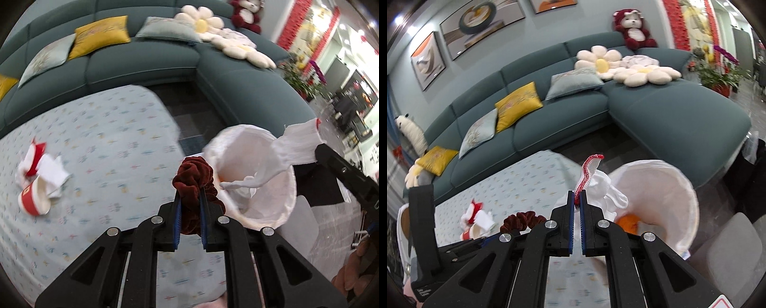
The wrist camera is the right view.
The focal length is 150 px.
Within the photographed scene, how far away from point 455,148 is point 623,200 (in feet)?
5.88

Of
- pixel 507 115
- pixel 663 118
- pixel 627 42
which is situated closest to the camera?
pixel 663 118

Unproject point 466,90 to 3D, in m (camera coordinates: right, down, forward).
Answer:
(-1.262, -0.777, 1.169)

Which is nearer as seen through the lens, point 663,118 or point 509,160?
point 663,118

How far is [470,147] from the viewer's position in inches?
37.97

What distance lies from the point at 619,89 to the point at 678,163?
0.66m

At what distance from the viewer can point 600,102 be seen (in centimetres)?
91.9

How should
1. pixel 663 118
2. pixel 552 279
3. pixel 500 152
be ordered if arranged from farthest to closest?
1. pixel 500 152
2. pixel 663 118
3. pixel 552 279

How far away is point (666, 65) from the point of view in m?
0.95

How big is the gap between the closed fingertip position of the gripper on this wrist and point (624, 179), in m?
0.24

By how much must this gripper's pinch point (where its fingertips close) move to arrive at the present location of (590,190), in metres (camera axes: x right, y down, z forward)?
(0.013, -0.004, 0.024)

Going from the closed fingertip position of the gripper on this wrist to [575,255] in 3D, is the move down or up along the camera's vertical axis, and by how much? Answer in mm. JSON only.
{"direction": "down", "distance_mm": 159}

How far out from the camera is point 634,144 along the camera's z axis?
106.1 centimetres

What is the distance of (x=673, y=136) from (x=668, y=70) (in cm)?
61.7

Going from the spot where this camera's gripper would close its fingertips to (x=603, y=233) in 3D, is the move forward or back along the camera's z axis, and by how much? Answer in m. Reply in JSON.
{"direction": "back", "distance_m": 0.056}

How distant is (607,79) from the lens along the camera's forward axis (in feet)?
3.64

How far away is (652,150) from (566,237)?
60.9 centimetres

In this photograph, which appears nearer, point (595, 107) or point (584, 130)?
point (595, 107)

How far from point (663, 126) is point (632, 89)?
1.354 ft

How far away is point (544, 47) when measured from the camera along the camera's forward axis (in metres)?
1.20

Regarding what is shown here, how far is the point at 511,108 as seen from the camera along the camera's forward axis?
102.3 cm

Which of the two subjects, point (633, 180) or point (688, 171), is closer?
point (633, 180)

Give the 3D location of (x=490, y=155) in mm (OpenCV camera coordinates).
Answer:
(-605, -30, 898)

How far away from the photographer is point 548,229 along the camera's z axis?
0.243 feet

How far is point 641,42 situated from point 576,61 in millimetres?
819

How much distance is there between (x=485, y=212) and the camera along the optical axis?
1.283 feet

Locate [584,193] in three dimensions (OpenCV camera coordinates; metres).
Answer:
(0.006, 0.028, 0.121)
